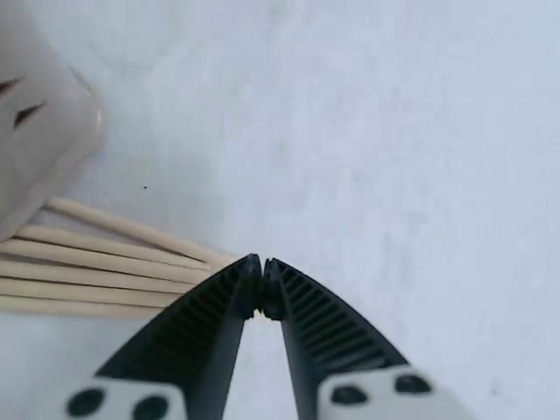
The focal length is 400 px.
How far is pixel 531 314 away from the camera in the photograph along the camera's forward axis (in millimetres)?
208

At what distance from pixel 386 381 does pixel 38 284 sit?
0.502 feet

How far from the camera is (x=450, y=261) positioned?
0.650ft

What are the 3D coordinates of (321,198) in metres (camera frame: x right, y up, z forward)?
(0.022, 0.003, 0.186)

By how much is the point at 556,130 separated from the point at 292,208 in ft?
0.483

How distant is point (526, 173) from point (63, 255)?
0.225 m

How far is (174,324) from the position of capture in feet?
0.324

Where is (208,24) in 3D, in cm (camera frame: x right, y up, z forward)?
(-3.0, 8.1, 18.0)

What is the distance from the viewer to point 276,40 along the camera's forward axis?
0.182 meters

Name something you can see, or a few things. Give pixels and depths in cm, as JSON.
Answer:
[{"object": "loose chopsticks", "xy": [97, 272], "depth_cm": 17.3}, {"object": "pale basket", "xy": [39, 131], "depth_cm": 16.1}]

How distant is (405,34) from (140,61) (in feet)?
0.407

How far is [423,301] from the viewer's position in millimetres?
198

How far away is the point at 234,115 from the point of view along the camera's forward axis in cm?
17.9

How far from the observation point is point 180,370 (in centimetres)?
8.4

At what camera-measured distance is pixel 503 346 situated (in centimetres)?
20.6
